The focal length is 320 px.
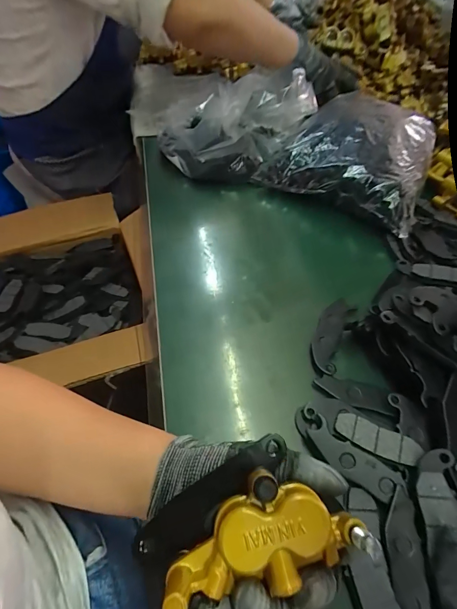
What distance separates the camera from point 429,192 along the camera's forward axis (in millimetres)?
487

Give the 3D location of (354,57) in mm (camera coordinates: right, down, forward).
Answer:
(243, -477, 620)

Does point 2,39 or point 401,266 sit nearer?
point 401,266

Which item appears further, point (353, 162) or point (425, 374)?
point (353, 162)

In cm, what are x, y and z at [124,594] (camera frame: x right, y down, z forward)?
(-8.0, 22.4, 24.8)

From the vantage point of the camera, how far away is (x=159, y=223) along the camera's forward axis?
56.3 cm

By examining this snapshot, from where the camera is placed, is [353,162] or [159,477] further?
[353,162]

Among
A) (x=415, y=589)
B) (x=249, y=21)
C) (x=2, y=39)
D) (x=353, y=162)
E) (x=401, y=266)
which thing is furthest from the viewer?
(x=249, y=21)

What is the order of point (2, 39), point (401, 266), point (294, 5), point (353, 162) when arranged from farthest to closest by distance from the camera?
point (294, 5), point (2, 39), point (353, 162), point (401, 266)

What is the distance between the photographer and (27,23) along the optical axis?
0.475 meters

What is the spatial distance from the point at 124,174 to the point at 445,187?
600 mm

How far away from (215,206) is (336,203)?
0.190m

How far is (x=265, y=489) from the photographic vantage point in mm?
174

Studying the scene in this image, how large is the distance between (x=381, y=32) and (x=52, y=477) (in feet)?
2.961

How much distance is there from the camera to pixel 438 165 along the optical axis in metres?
0.509

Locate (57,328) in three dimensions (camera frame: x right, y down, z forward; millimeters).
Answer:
(-274, 38, 516)

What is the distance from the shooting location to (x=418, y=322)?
0.994ft

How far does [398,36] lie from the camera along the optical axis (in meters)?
0.665

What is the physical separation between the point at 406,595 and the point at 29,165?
34.19 inches

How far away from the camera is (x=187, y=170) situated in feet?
1.680

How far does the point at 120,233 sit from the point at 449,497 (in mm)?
617

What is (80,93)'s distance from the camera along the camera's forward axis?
59.1 cm

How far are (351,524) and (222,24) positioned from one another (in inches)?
28.29
